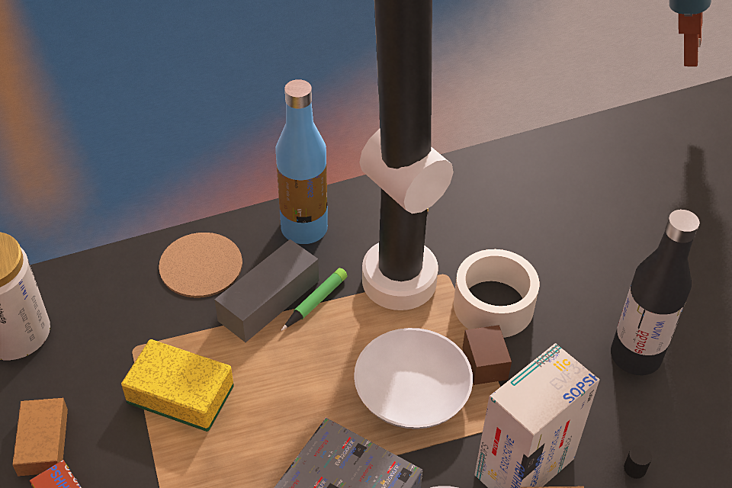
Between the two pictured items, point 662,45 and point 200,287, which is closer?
point 200,287

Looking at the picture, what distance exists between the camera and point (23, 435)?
1119 mm

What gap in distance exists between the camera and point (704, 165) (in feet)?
4.72

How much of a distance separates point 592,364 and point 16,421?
0.65 metres

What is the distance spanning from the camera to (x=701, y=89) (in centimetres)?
154.2

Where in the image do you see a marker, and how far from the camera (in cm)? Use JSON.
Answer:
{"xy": [316, 296], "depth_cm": 125.9}

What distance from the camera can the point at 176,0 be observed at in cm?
309.4

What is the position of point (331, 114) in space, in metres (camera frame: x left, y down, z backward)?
(0.091, -0.340, -2.776)

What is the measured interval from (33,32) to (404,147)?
2200 mm

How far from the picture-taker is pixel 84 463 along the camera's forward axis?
1.13 m

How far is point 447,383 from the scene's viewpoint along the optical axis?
1.19 meters

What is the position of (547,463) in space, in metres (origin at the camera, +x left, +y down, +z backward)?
(-0.185, 0.224, -1.075)

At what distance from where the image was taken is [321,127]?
2.74 metres

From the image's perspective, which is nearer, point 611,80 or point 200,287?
point 200,287

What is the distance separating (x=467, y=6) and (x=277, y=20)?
0.56 metres

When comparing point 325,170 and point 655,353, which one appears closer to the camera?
point 655,353

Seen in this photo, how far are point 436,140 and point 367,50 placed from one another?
404 millimetres

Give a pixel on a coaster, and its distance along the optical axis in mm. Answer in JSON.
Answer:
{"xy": [200, 264], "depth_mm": 1304}

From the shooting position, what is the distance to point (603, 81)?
113.34 inches
